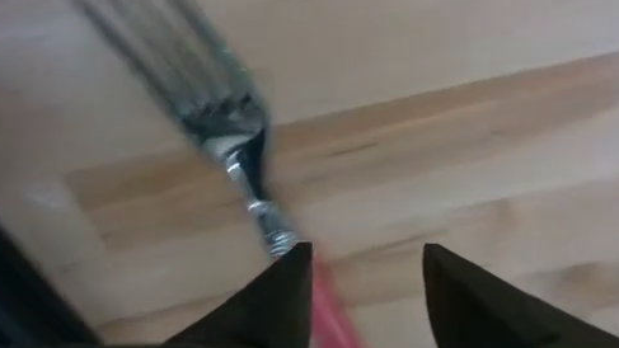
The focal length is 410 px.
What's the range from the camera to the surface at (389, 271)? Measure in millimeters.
165 millimeters.
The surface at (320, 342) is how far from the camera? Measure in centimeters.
17.3 centimeters.
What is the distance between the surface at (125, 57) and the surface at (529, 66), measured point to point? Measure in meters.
0.113 meters.
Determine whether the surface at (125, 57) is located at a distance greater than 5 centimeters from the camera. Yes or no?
Yes.
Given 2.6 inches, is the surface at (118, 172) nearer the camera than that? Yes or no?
No.
